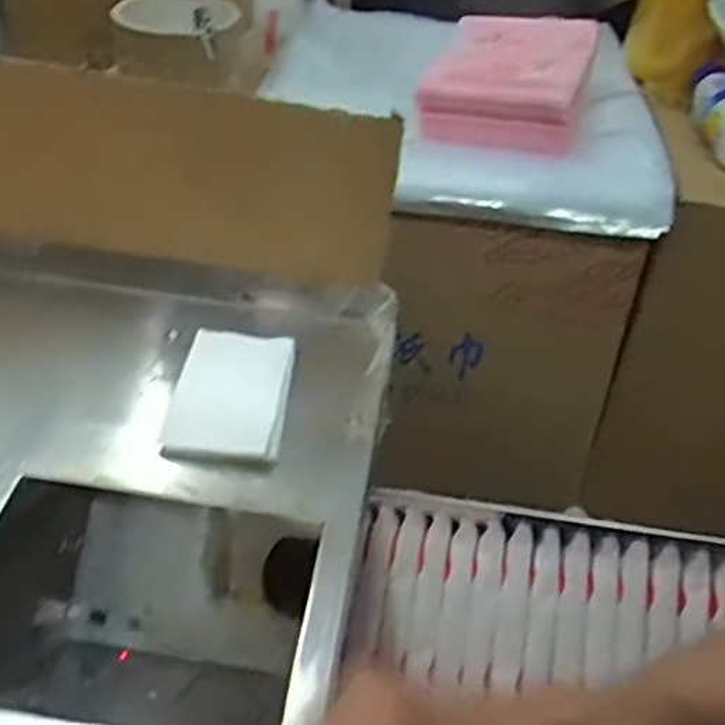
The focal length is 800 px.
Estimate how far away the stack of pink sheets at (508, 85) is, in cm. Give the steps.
Edges: (418, 86), (584, 86)
Physical span ≈ 14.7 cm
Apparent span = 584 − 418 = 166 px
Distance = focal length × physical span ÷ apparent span = 800 × 14.7 ÷ 166 = 70.8 cm
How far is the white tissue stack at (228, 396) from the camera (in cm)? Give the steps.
Edges: (238, 332), (217, 461)
Physical span ≈ 8.3 cm
Apparent span = √((238 − 217)² + (461 − 332)²) = 131 px
Distance = focal length × physical span ÷ apparent span = 800 × 8.3 ÷ 131 = 50.7 cm
